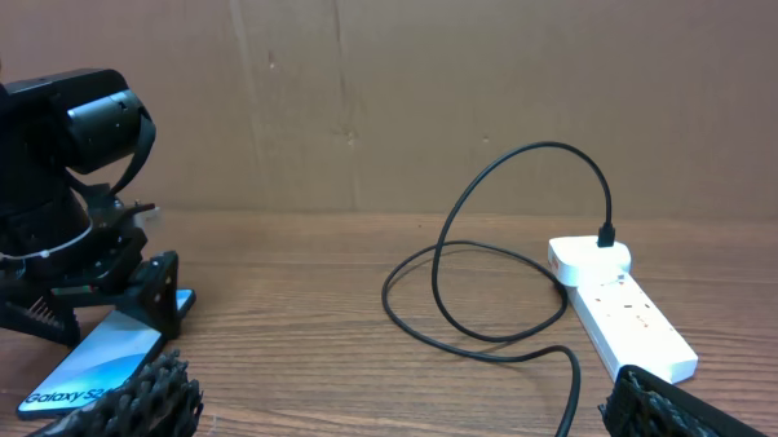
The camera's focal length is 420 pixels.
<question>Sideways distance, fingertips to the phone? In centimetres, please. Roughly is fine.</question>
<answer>26 left</answer>
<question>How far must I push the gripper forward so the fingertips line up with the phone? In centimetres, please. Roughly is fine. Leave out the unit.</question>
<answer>23</answer>
